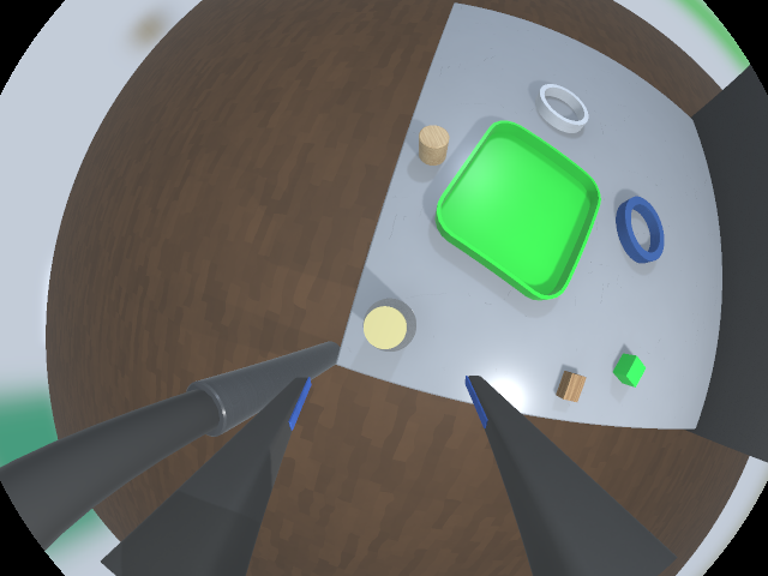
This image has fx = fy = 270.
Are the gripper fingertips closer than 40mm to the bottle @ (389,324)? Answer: nope
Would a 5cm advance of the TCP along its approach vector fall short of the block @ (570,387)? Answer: yep
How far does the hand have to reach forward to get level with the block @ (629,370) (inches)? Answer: 3.8
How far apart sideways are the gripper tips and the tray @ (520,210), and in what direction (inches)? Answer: 6.7 right
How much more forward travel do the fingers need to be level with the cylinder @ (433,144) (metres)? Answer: 0.210
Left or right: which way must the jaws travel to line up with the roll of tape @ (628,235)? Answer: right
